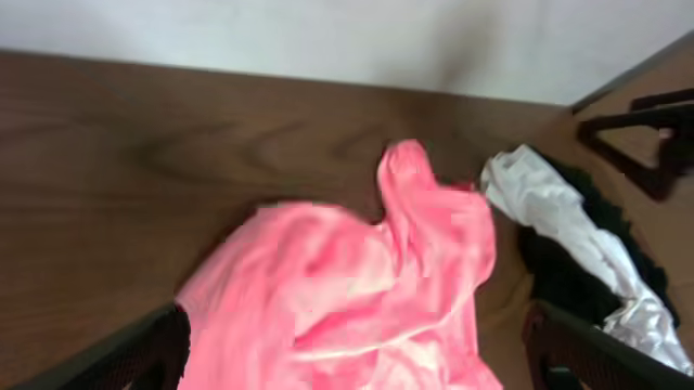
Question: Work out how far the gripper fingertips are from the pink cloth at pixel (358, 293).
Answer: 10.3 inches.

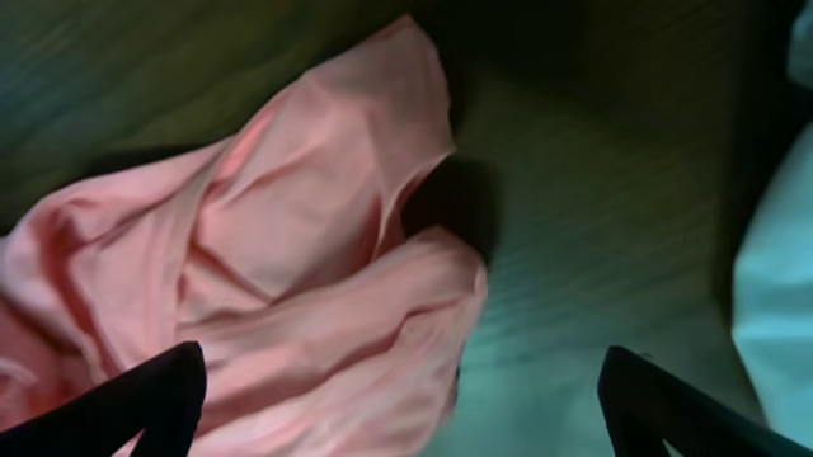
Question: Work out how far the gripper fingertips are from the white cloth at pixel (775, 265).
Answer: 5.4 inches.

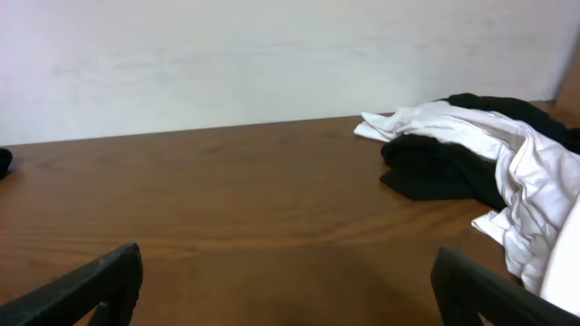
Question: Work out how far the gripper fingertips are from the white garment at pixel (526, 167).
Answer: 13.3 inches.

